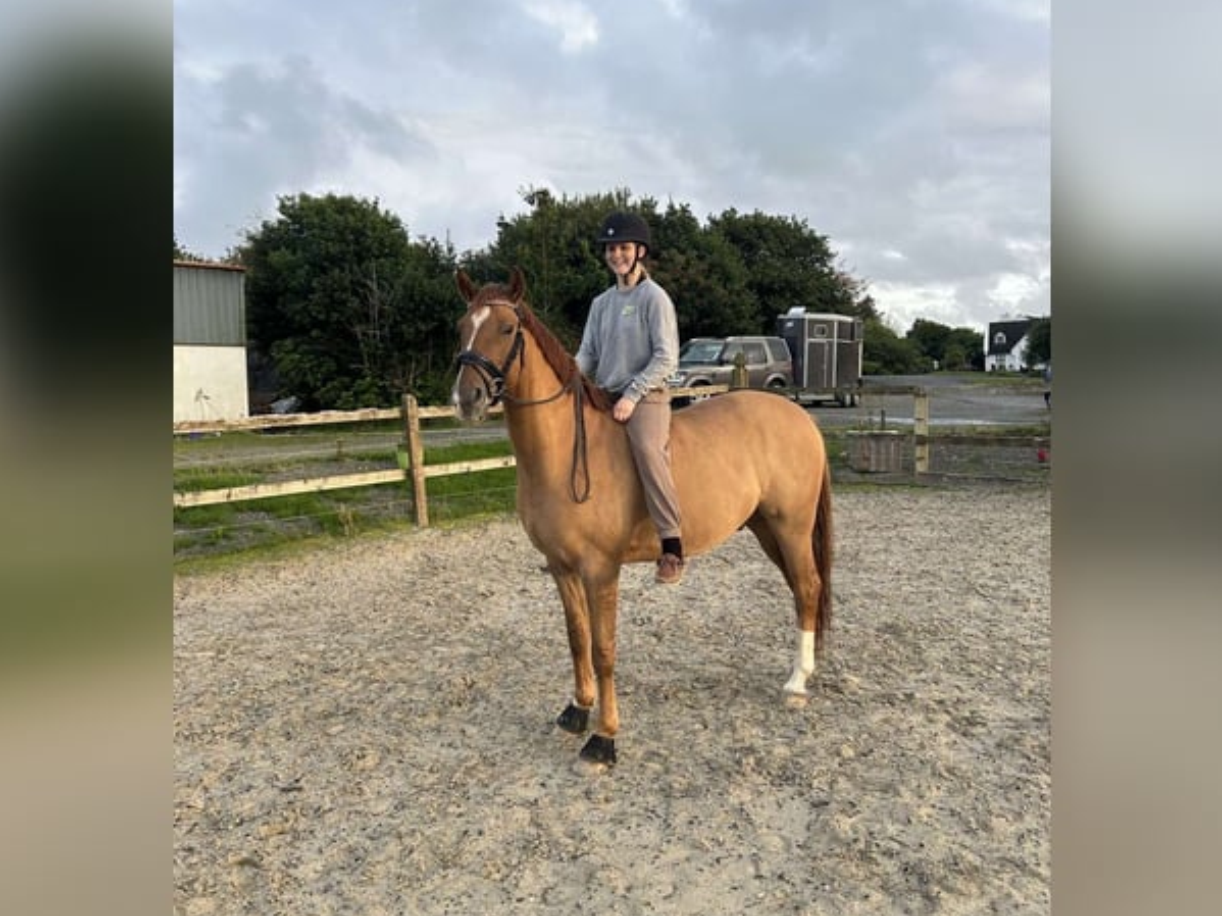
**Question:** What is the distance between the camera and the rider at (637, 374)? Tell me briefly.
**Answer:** 4.13 m from the camera.

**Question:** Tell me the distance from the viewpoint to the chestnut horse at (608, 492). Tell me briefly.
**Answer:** About 4.03 m from the camera.

